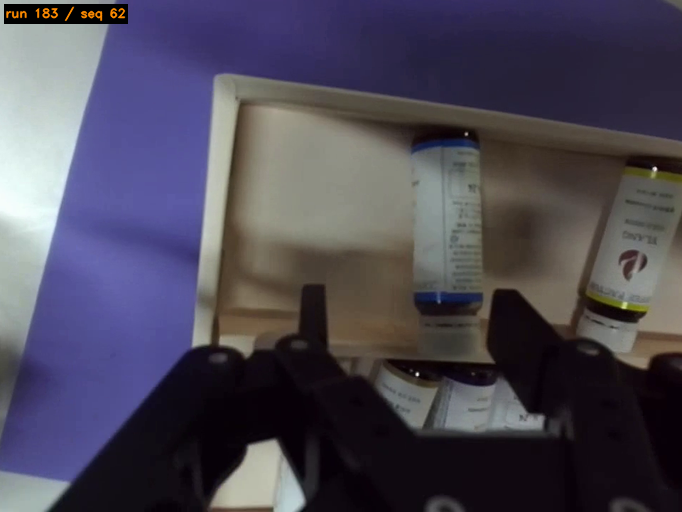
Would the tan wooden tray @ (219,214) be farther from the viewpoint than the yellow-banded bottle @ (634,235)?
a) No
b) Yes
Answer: a
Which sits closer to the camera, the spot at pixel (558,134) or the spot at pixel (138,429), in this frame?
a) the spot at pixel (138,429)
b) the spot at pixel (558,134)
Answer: a
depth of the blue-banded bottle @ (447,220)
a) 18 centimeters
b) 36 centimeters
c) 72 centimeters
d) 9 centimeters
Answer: a
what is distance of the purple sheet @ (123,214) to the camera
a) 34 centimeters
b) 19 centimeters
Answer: b
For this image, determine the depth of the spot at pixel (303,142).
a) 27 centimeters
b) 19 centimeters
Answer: b
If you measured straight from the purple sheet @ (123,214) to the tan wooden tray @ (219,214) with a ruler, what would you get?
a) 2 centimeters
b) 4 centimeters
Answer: b
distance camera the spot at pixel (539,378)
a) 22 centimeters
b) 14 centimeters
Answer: b
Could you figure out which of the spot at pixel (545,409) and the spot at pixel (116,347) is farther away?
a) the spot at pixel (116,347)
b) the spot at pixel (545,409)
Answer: a
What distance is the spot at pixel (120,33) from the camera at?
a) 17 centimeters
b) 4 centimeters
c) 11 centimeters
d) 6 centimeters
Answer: a
